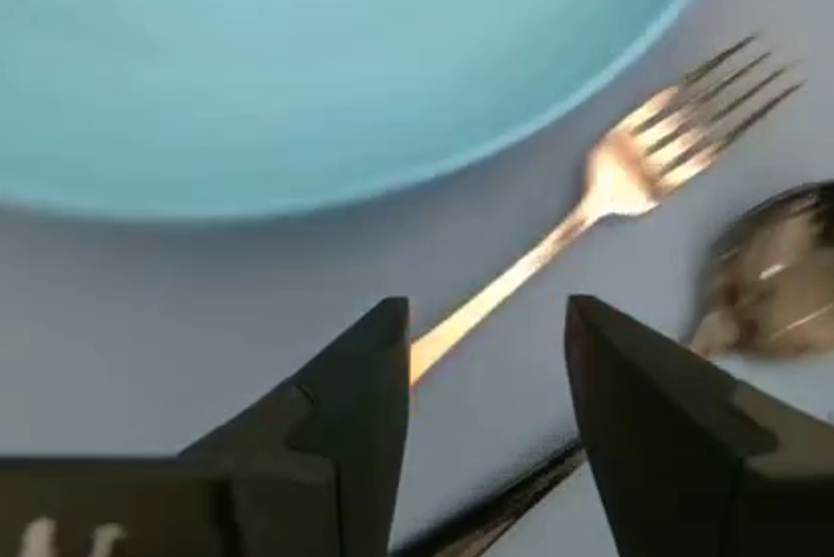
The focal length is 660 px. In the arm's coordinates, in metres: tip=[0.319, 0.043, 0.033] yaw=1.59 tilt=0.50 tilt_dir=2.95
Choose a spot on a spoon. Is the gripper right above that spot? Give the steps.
Spoon: pixel (808, 260)
Going straight down, the gripper lands at: (449, 313)
Offset right in the picture ≈ 0.087 m
Offset up in the picture ≈ 0.012 m
Picture right, in the arm's axes = (cos(yaw), sin(yaw)) = (cos(1.59), sin(1.59)) = (-0.019, 1.000)
Picture up, in the arm's axes = (-sin(yaw), cos(yaw)) = (-1.000, -0.019)
Move = offset right · picture right + offset up · picture up = 0.087 · (-0.019, 1.000) + 0.012 · (-1.000, -0.019) = (-0.014, 0.087) m
New position = tip + move = (0.319, 0.043) + (-0.014, 0.087) = (0.305, 0.130) m
Distance to move = √((-0.014)² + 0.087²) = 0.088 m
Lined up (within 0.02 m)? 0.088 ≥ 0.02, so no
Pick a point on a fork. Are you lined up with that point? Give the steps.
Fork: pixel (646, 171)
Going straight down, the gripper lands at: (449, 313)
Offset right in the picture ≈ 0.050 m
Offset up in the picture ≈ 0.034 m
Picture right, in the arm's axes = (cos(yaw), sin(yaw)) = (cos(1.59), sin(1.59)) = (-0.019, 1.000)
Picture up, in the arm's axes = (-sin(yaw), cos(yaw)) = (-1.000, -0.019)
Move = offset right · picture right + offset up · picture up = 0.050 · (-0.019, 1.000) + 0.034 · (-1.000, -0.019) = (-0.035, 0.049) m
New position = tip + move = (0.319, 0.043) + (-0.035, 0.049) = (0.284, 0.092) m
Distance to move = √((-0.035)² + 0.049²) = 0.060 m
Lined up (within 0.02 m)? 0.060 ≥ 0.02, so no
